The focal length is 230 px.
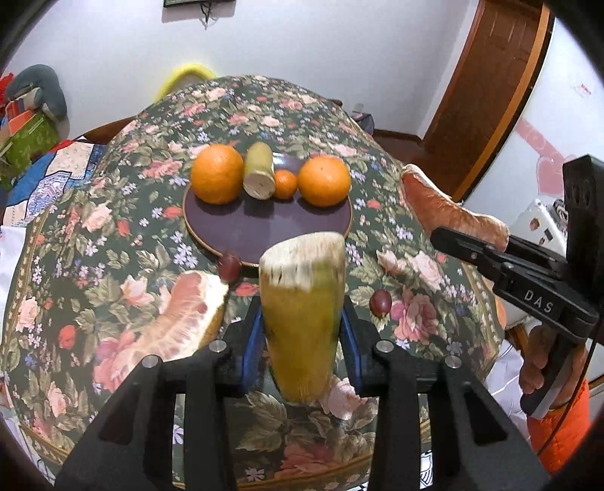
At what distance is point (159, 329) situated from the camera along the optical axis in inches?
5.55

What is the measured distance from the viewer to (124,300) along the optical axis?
0.504ft

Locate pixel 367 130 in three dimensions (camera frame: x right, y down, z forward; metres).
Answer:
(0.451, -0.786, 1.442)

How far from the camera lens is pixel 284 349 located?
95 mm

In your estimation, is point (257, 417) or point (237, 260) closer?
point (257, 417)

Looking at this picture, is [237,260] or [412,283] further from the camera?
[412,283]

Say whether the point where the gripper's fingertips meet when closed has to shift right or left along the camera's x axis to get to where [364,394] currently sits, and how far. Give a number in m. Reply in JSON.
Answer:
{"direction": "right", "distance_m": 0.020}

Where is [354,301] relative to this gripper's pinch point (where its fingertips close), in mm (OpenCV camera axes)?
(48, 19, 77)

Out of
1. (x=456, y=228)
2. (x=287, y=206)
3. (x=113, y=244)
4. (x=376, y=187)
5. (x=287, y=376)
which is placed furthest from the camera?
(x=376, y=187)

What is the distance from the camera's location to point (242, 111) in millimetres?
447

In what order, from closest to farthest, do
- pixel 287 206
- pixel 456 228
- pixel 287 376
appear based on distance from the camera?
1. pixel 287 376
2. pixel 456 228
3. pixel 287 206

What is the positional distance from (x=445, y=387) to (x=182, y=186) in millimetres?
307

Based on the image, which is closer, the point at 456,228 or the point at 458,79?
the point at 456,228

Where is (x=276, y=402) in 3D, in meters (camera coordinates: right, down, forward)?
(-0.019, 0.112, 0.135)

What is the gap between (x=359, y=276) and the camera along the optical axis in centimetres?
22.5

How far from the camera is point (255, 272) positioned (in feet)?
0.70

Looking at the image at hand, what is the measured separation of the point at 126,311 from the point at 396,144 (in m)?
2.31

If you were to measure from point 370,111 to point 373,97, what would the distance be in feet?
0.46

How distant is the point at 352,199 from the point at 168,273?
0.24 meters

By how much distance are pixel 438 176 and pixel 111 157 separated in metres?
2.35

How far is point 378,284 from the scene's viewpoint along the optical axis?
22.4 cm

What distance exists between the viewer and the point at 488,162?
93.6 centimetres

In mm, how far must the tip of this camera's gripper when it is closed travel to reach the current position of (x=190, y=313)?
89

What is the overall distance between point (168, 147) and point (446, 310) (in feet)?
1.54

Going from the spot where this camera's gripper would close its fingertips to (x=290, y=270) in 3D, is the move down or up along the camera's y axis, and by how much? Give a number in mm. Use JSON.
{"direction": "up", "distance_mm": 26}

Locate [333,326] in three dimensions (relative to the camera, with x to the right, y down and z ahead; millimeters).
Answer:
(13, 35, 92)

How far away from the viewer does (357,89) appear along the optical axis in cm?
147.5
